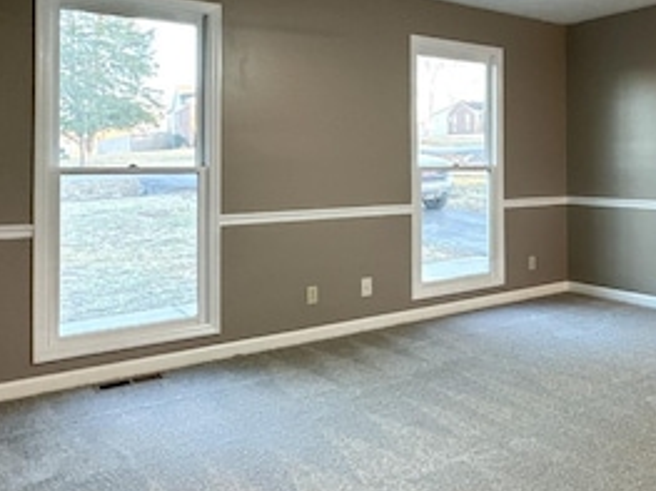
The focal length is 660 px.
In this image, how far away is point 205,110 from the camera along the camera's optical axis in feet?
14.4

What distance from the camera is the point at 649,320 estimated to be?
15.2ft

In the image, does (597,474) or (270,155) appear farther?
(270,155)

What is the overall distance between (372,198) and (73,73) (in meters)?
2.03

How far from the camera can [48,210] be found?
403cm

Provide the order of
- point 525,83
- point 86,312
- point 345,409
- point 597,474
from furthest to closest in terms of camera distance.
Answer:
point 525,83
point 86,312
point 345,409
point 597,474

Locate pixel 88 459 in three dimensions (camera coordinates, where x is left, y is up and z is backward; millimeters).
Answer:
(895, -834, -3179)

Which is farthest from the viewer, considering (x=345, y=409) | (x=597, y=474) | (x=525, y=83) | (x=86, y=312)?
(x=525, y=83)

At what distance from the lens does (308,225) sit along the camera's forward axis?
4757 millimetres

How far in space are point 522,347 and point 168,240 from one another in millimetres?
2286

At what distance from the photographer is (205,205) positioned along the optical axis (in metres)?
4.46

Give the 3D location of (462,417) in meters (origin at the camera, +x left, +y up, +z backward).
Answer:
(-0.66, -0.80, -3.20)

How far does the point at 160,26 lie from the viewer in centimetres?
425

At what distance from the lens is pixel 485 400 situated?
3.39 meters

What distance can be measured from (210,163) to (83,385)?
1.38 m

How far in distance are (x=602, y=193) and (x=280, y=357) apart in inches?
120

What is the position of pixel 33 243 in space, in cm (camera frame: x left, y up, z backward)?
(146, 6, -403)

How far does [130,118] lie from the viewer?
13.8ft

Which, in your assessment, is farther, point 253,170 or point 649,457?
point 253,170

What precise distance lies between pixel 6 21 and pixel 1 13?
41mm

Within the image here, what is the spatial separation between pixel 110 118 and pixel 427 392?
2.38 meters

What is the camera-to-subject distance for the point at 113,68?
164 inches

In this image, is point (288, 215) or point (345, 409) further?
point (288, 215)
